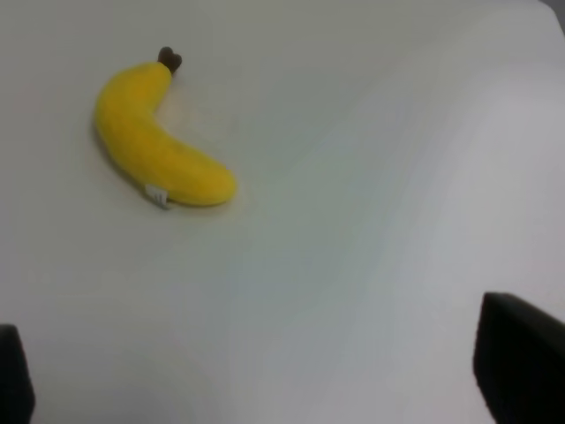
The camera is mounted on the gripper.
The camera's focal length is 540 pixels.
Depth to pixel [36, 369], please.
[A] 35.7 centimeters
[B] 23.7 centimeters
[A]
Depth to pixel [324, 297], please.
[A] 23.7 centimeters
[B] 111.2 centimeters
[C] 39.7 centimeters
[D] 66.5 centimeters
[C]
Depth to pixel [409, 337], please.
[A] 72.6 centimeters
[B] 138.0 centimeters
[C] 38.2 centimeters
[C]
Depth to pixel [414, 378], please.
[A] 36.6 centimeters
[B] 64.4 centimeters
[A]
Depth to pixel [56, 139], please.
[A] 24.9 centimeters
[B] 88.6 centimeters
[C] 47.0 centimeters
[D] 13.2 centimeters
[C]
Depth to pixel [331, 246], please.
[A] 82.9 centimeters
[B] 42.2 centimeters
[B]
